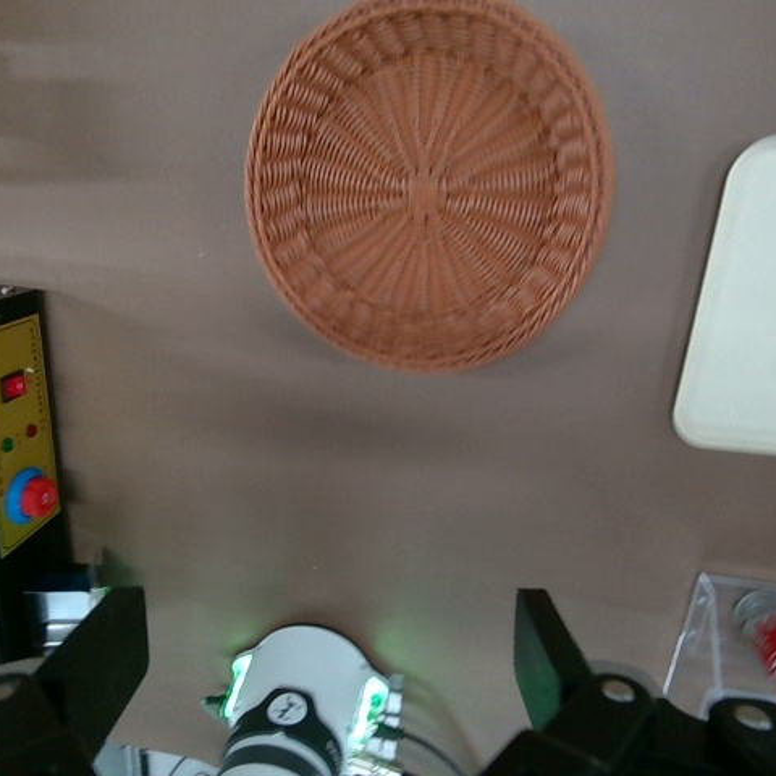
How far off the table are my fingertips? 17.5 in
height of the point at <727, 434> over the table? 0.0 in
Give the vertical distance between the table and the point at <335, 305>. 1.0 in
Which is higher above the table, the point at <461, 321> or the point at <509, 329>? the point at <509, 329>
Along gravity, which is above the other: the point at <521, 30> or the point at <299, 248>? the point at <521, 30>
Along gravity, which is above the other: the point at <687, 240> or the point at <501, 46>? the point at <501, 46>
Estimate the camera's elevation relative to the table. 22.7 in
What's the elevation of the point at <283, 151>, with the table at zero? 1.4 in
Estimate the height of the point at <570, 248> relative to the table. 1.7 in
